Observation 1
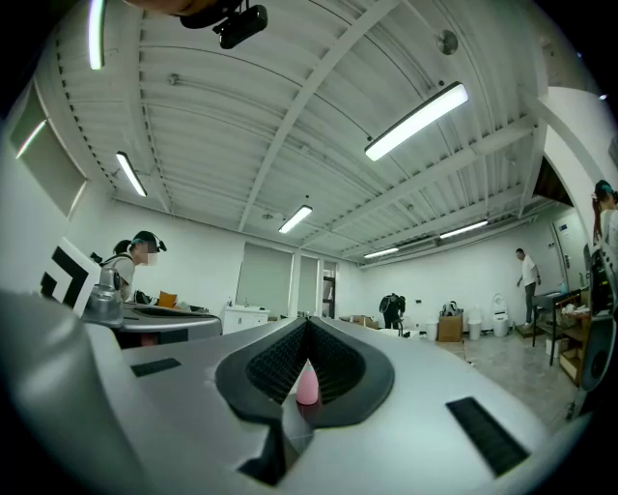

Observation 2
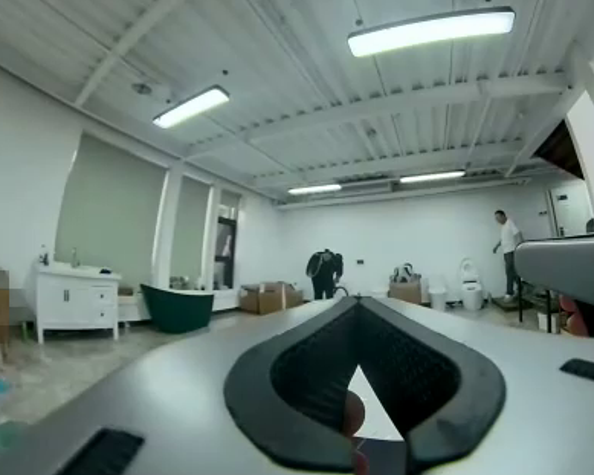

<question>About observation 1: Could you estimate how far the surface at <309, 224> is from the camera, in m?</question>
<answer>That's 3.51 meters.</answer>
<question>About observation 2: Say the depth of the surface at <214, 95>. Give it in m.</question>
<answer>Its depth is about 1.87 meters.</answer>
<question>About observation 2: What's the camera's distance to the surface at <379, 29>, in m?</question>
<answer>About 1.02 meters.</answer>
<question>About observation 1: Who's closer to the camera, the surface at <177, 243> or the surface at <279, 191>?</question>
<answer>The surface at <279, 191> is in front.</answer>
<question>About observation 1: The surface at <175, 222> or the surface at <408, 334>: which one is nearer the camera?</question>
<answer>The surface at <408, 334> is the nearer one.</answer>
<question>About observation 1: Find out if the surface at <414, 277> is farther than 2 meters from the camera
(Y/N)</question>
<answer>Y.</answer>
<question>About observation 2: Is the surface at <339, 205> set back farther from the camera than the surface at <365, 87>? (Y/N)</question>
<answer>Y.</answer>
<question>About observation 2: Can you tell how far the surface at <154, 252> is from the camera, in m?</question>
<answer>It's roughly 3.78 meters from the lens.</answer>
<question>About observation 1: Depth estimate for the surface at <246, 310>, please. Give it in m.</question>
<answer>It's about 2.96 meters away.</answer>
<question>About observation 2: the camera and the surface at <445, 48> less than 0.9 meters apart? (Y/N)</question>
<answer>N.</answer>
